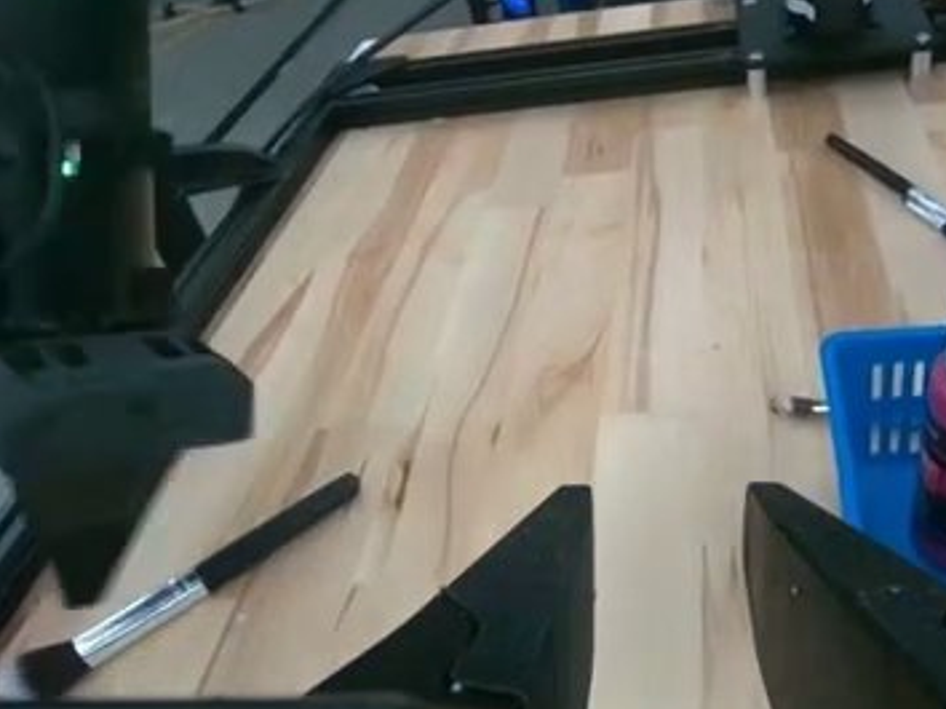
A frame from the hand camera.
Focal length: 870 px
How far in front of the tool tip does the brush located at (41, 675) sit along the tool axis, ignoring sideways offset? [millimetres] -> About 149 mm along the axis.
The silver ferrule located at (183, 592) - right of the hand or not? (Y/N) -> N.
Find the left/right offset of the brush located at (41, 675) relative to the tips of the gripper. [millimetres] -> Roughly 207 mm left for the brush located at (41, 675).
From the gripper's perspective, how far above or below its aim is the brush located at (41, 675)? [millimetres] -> Nudge it 147 mm down.
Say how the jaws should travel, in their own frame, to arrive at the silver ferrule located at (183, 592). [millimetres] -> In the end effector's own frame, reaching the silver ferrule located at (183, 592) takes a move of 170 mm left, 136 mm down and 183 mm forward.
